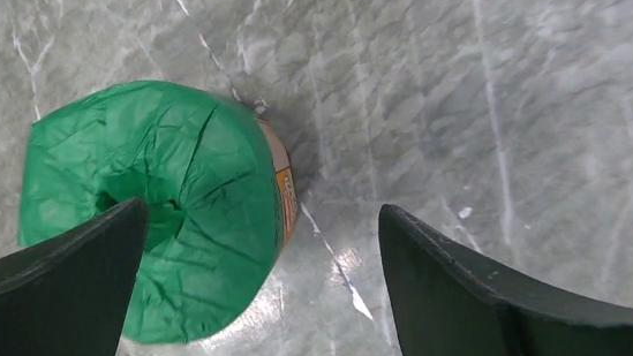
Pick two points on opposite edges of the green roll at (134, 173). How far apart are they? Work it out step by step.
Physical span ≈ 11.1 cm
Opposite edges: (61, 108), (260, 287)
Span in the image = √((260 − 61)² + (287 − 108)²) = 268 px
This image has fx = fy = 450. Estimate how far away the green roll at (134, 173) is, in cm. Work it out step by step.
Depth = focal length × physical span ÷ span in the image = 450 × 11.1 ÷ 268 = 18.6 cm
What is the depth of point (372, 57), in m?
0.278
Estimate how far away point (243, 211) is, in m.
0.179
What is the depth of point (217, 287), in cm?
18.3
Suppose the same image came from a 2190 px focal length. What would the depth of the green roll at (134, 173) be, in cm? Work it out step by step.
Depth = focal length × physical span ÷ span in the image = 2190 × 11.1 ÷ 268 = 90.7 cm
